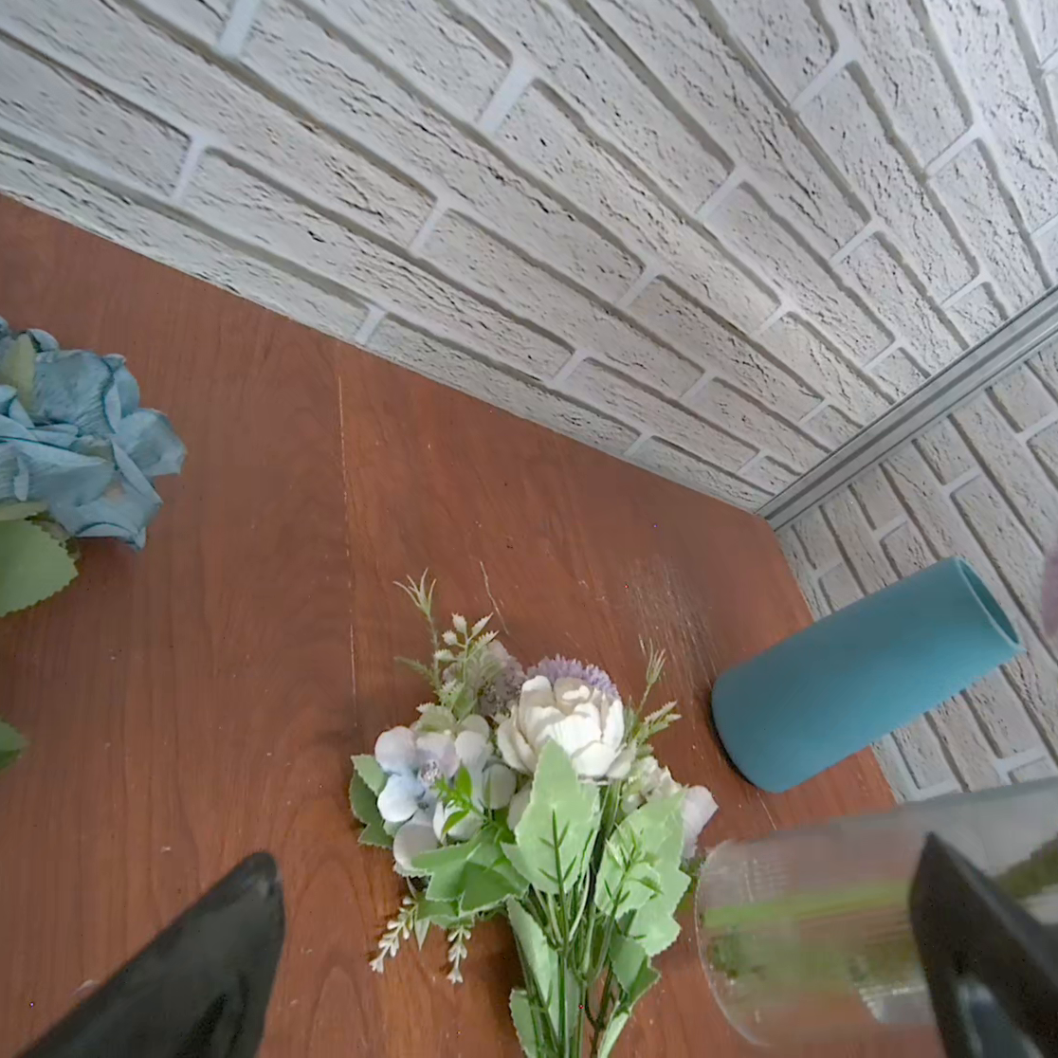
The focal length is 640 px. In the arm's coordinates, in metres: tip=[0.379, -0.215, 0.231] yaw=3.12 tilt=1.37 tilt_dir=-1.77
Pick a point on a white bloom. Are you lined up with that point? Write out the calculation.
White bloom: at (563, 712)
Where the gripper would land if it went straight down: below the picture
Gap right in the picture ~ 0.079 m
Gap up in the picture ~ 0.114 m
Picture right, in the arm's axes = (cos(yaw), sin(yaw)) = (cos(3.12), sin(3.12)) = (-1.000, 0.022)
Picture up, in the arm's axes = (-sin(yaw), cos(yaw)) = (-0.022, -1.000)
Move = gap right * picture right + gap up * picture up = 0.079 * (-1.000, 0.022) + 0.114 * (-0.022, -1.000) = (-0.082, -0.112) m
New position = tip + move = (0.379, -0.215) + (-0.082, -0.112) = (0.297, -0.327) m
Length of the move = sqrt((-0.082)**2 + (-0.112)**2) = 0.139 m
Lined up (within 0.02 m)? 0.139 >= 0.02, so no
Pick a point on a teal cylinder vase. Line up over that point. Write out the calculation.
Teal cylinder vase: at (854, 676)
Where the gripper would land if it went straight down: below the picture
Gap right in the picture ~ 0.322 m
Gap up in the picture ~ 0.228 m
Picture right, in the arm's axes = (cos(yaw), sin(yaw)) = (cos(3.12), sin(3.12)) = (-1.000, 0.022)
Picture up, in the arm's axes = (-sin(yaw), cos(yaw)) = (-0.022, -1.000)
Move = gap right * picture right + gap up * picture up = 0.322 * (-1.000, 0.022) + 0.228 * (-0.022, -1.000) = (-0.327, -0.221) m
New position = tip + move = (0.379, -0.215) + (-0.327, -0.221) = (0.052, -0.436) m
Length of the move = sqrt((-0.327)**2 + (-0.221)**2) = 0.395 m
Lined up before moving (within 0.02 m)? 0.395 >= 0.02, so no
